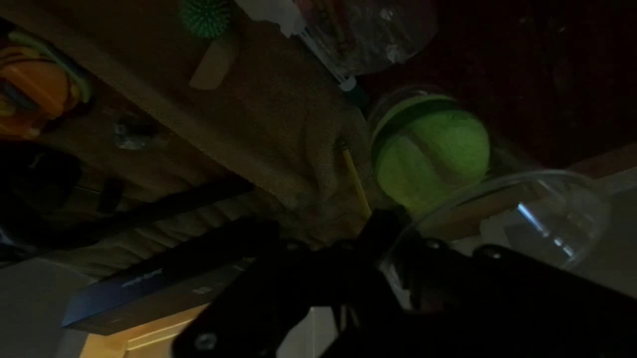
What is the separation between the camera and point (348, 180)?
470mm

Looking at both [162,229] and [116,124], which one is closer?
[116,124]

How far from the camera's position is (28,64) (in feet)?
0.97

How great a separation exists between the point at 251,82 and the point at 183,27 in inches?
2.97

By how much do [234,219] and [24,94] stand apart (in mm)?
282

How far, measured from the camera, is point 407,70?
351mm

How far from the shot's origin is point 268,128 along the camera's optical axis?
0.40m

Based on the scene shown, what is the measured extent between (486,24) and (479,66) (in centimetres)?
4.2

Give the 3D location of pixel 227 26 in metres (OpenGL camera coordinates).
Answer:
(-0.077, 0.127, -0.297)

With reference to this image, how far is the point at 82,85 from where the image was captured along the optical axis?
0.33 m

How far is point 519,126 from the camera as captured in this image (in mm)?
404

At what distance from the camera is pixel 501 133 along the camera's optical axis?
0.41 metres

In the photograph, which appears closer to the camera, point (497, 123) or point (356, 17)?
point (356, 17)

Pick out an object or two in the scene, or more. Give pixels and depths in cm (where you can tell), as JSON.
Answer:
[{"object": "yellow-green tennis ball", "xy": [433, 149]}, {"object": "cup", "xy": [543, 234]}, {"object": "pencil", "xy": [357, 182], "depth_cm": 46.7}]

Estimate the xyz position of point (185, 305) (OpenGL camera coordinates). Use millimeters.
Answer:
(-222, -202, -598)

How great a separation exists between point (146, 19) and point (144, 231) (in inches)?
13.31

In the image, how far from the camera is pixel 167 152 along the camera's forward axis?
0.42m

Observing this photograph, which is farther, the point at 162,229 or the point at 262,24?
the point at 162,229
